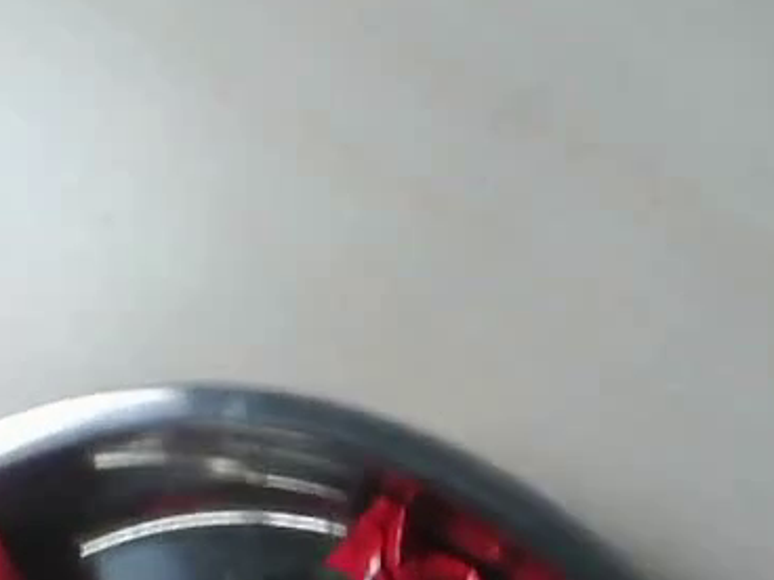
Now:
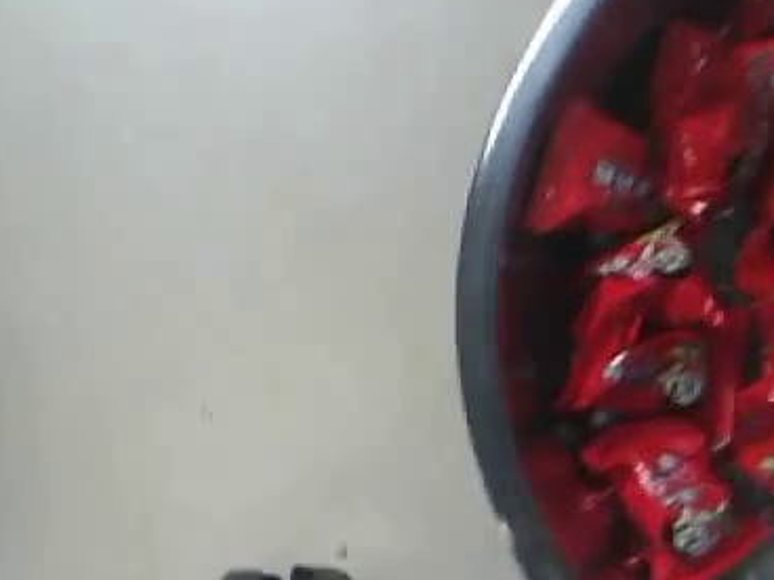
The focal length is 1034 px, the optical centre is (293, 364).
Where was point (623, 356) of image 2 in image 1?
out of view
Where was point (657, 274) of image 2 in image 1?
out of view
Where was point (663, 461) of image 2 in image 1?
out of view
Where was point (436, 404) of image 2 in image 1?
out of view
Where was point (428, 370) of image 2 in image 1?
out of view
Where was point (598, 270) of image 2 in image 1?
out of view
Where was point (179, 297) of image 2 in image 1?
out of view
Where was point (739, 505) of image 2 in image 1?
out of view
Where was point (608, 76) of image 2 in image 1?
out of view
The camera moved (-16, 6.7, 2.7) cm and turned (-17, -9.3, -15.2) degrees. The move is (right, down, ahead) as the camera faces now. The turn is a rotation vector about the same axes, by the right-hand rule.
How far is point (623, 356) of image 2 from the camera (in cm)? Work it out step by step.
Match in image 1: out of view, so can't triangulate
Depth by eye ≈ 22.9 cm
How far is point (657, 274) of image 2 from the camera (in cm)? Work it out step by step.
Match in image 1: out of view, so can't triangulate
Depth by eye ≈ 22.8 cm
